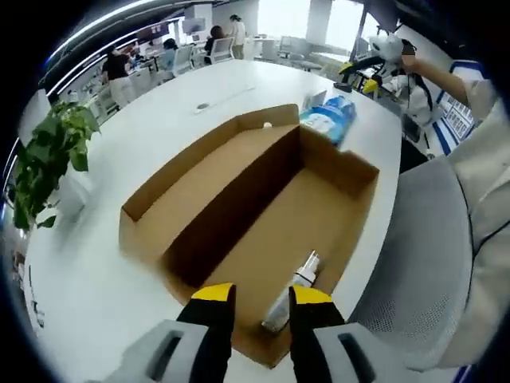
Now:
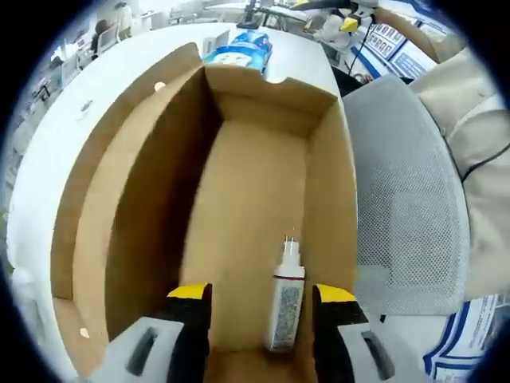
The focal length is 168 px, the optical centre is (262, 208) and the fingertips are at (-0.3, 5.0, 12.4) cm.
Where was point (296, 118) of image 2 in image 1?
[350, 182]
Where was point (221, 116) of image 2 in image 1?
[301, 162]
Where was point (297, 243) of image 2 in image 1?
[318, 259]
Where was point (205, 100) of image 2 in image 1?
[295, 147]
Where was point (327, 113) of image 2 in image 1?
[369, 183]
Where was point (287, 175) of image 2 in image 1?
[330, 219]
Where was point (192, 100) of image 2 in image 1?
[286, 146]
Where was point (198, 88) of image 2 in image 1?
[292, 138]
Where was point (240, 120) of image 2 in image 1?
[313, 171]
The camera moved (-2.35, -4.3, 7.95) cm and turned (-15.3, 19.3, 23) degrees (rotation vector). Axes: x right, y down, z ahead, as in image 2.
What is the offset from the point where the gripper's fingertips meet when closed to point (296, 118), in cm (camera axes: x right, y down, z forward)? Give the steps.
In image 1: (350, 182)
Lens distortion: too large to triangulate
Estimated depth ≈ 18.9 cm
Right of the camera ≈ 4.3 cm
Down from the camera ≈ -11.4 cm
Offset = (right, down, depth) - fingertips = (4.3, -11.4, 18.9) - (-0.3, 5.0, 12.4) = (4.6, -16.4, 6.5) cm
Is that point where the fingertips would close? no
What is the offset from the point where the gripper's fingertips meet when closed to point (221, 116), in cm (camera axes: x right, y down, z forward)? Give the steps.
In image 1: (301, 162)
Lens distortion: too large to triangulate
Estimated depth ≈ 19.5 cm
Right of the camera ≈ -5.6 cm
Down from the camera ≈ -12.3 cm
Offset = (right, down, depth) - fingertips = (-5.6, -12.3, 19.5) - (-0.3, 5.0, 12.4) = (-5.3, -17.3, 7.1) cm
Is that point where the fingertips would close? no
